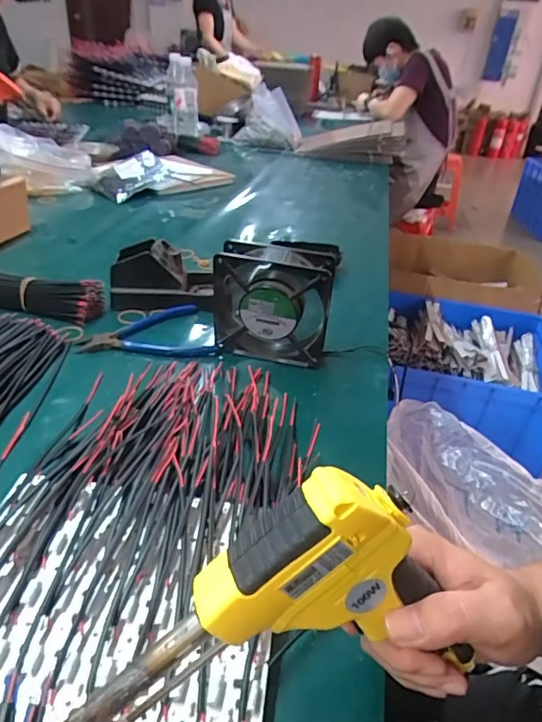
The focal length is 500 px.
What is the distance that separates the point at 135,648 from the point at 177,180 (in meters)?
1.008

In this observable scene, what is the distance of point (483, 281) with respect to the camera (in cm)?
214.4

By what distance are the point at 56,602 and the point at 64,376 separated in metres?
0.271

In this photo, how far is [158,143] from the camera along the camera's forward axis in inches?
53.88

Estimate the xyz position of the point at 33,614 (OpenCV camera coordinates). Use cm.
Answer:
(-13.7, 14.6, 28.8)

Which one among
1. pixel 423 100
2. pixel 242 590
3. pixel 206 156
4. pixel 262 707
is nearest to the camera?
pixel 242 590

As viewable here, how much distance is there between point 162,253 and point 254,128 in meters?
1.175

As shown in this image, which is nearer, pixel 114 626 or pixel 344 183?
pixel 114 626

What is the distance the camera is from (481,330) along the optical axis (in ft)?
5.590

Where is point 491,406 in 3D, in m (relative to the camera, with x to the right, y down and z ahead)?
(0.606, 0.124, 1.374)

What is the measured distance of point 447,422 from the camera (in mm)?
788

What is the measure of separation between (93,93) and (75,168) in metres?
1.477

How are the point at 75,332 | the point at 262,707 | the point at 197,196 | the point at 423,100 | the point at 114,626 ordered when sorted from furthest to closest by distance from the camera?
the point at 423,100
the point at 197,196
the point at 75,332
the point at 114,626
the point at 262,707

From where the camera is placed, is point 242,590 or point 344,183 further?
point 344,183

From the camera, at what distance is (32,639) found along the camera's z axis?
10.80 inches

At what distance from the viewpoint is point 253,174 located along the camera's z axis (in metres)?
1.310

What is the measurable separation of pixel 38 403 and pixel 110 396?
64 millimetres

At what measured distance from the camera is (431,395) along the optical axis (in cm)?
139.6

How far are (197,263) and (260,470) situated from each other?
0.471 meters

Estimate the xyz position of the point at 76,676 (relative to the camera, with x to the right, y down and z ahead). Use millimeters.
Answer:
(-101, 165, 262)

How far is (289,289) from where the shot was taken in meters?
0.506

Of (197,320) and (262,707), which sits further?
(197,320)

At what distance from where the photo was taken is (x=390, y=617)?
8.66 inches
